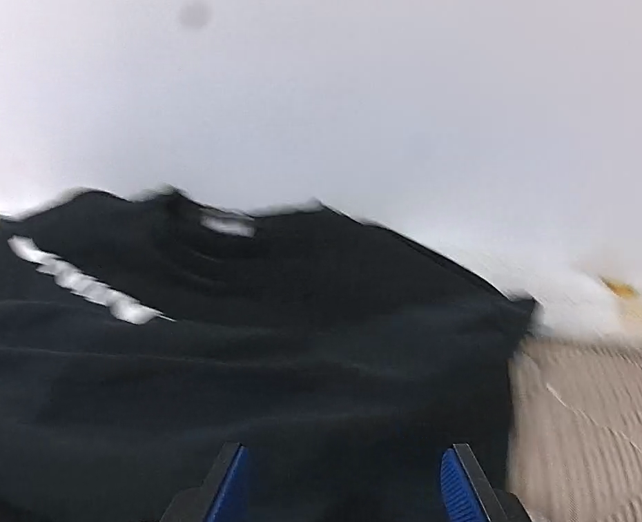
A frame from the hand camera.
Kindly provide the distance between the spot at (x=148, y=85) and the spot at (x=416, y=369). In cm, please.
35.2 cm
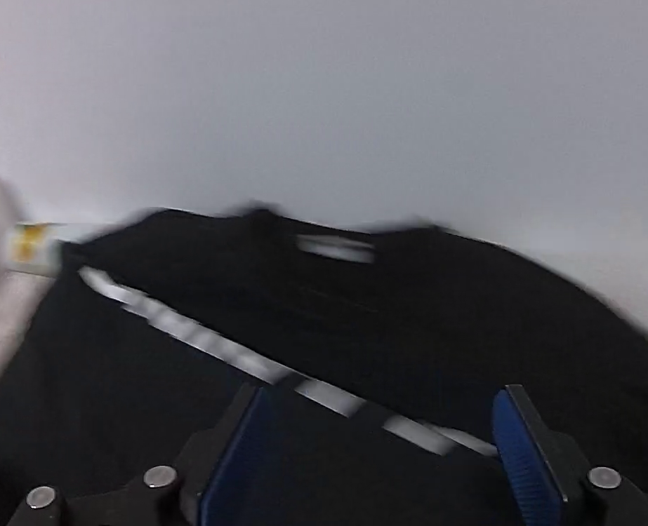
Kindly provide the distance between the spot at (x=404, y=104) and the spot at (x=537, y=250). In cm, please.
18.0 cm
